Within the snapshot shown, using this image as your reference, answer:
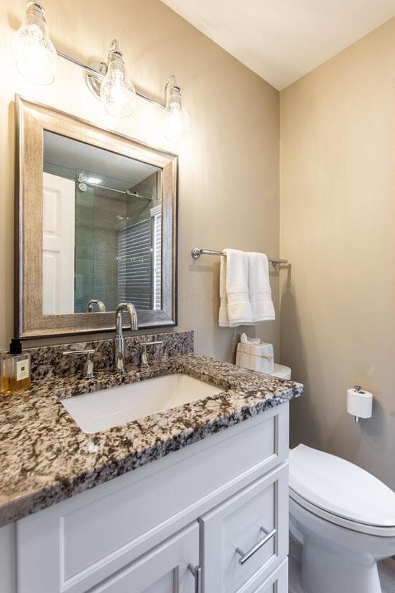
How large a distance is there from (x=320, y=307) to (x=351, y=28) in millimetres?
1364

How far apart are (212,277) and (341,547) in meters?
1.12

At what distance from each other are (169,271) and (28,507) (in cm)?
95

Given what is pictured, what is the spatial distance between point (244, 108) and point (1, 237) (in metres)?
1.39

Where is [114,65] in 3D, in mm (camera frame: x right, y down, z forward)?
(-286, -795, 1006)

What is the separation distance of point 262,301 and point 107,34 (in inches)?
49.7

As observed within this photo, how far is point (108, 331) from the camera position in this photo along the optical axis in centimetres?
109

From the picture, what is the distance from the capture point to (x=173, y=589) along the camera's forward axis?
24.1 inches

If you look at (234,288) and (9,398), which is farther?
(234,288)

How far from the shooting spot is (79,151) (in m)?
1.02

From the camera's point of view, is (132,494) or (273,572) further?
(273,572)

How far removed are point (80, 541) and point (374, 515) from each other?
967mm

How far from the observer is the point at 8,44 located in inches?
34.7

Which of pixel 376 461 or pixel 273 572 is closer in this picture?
pixel 273 572

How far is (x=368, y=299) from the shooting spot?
1.46 meters

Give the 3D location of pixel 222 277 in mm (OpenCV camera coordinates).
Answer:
(118, -90, 1409)

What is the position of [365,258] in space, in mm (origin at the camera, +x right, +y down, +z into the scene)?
(830, -187, 1467)

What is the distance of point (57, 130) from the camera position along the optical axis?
0.96 meters

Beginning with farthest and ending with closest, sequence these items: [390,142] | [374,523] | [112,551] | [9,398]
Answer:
[390,142] → [374,523] → [9,398] → [112,551]

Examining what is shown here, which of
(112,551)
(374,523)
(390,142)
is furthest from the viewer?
(390,142)

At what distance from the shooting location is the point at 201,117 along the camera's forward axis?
1404 mm

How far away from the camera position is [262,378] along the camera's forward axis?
93cm

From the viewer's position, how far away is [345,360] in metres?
1.54
